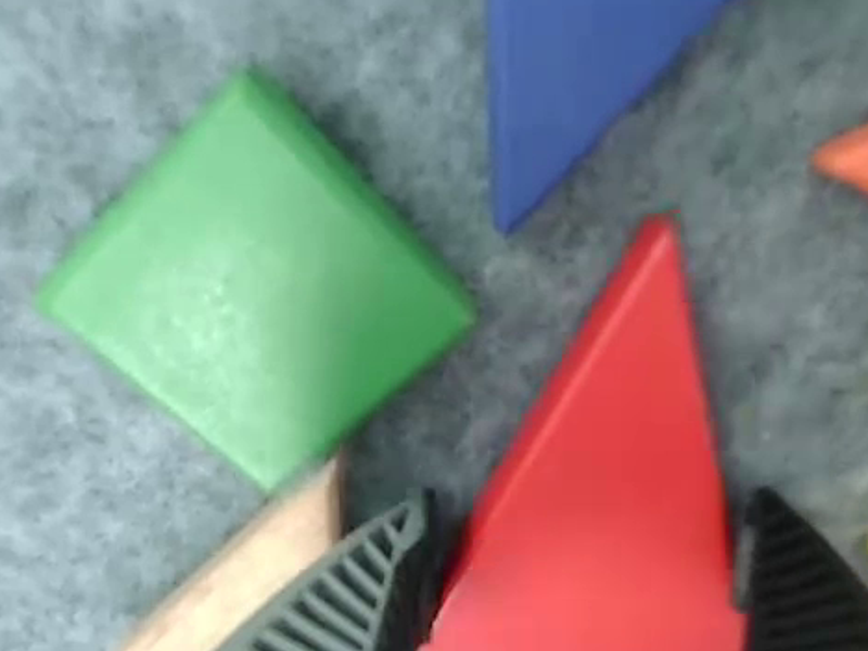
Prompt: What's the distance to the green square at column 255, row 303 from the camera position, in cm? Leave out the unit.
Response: 9.3

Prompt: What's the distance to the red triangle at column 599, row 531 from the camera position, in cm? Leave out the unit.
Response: 10.9

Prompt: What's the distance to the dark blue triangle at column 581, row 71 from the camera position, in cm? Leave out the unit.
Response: 8.2

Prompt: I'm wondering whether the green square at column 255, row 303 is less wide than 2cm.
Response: no

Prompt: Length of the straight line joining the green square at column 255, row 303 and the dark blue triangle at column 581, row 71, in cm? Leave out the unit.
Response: 4.2

